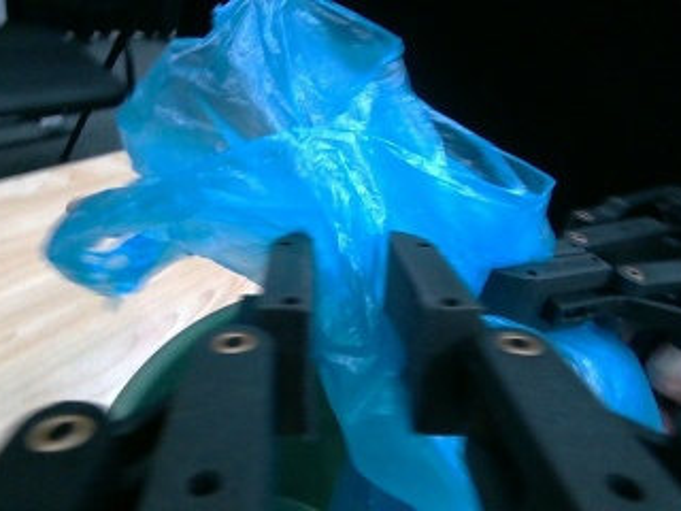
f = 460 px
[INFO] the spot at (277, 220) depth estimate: 12.7 cm
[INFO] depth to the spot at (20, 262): 40.1 cm
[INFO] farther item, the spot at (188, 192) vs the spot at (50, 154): The spot at (50, 154)
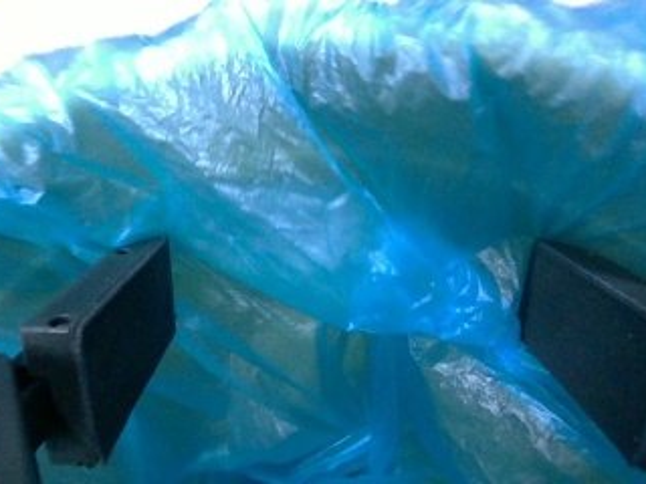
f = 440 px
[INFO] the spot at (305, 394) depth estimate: 10.3 cm
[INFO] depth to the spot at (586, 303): 7.9 cm
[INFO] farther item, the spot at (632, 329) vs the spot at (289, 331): The spot at (289, 331)
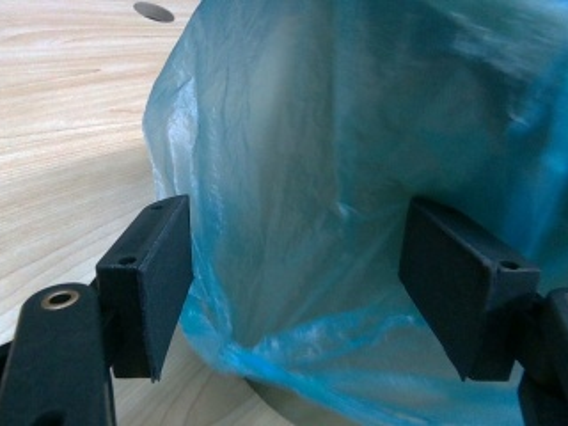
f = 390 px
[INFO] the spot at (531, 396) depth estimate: 6.8 cm
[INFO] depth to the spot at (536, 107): 9.7 cm
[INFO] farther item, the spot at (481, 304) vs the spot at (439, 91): The spot at (439, 91)
